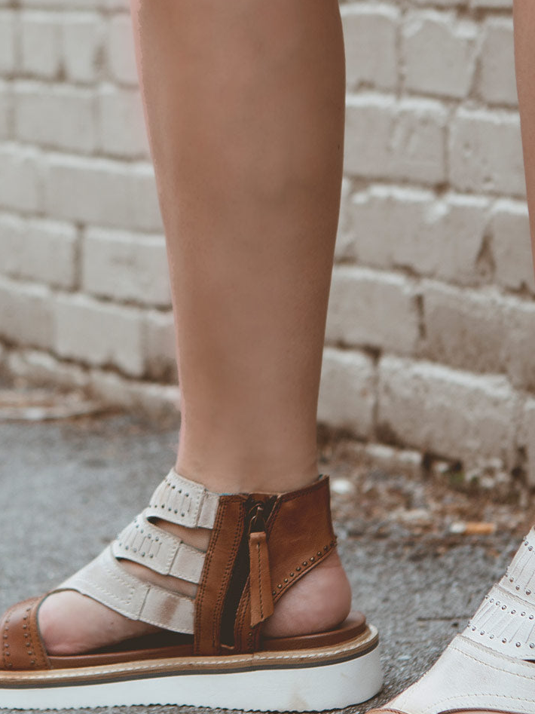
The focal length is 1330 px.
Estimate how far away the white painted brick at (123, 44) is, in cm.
248.8
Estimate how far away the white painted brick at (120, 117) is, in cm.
251.4
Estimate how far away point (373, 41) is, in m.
2.020
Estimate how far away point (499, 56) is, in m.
1.846
